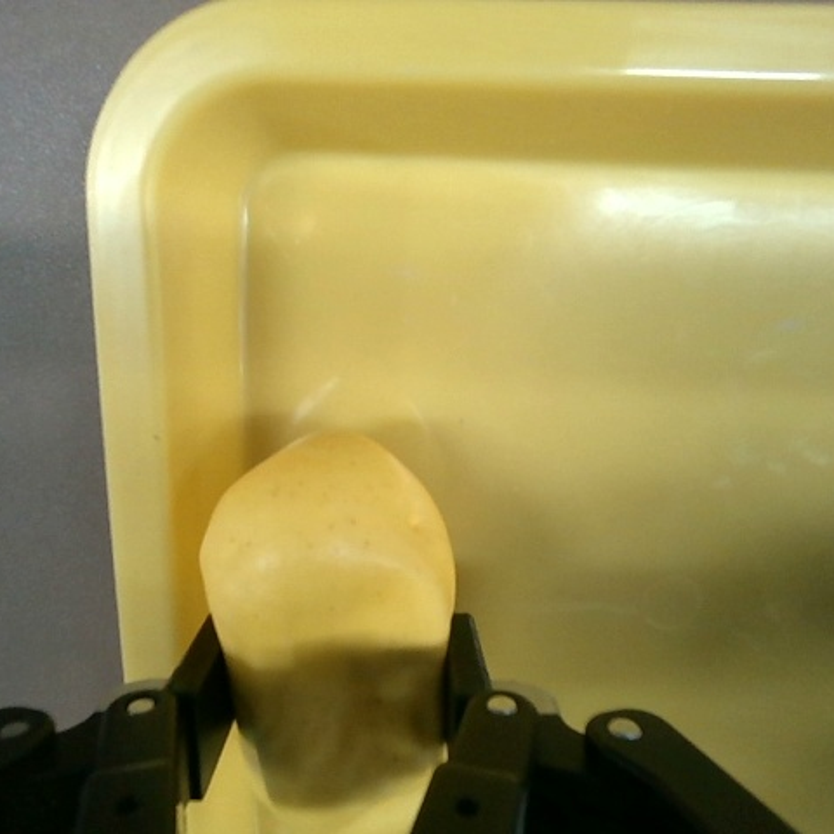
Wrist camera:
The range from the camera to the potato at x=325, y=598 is 12.2 cm.
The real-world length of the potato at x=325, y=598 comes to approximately 7.3 cm.
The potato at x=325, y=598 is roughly 4.7 cm across.
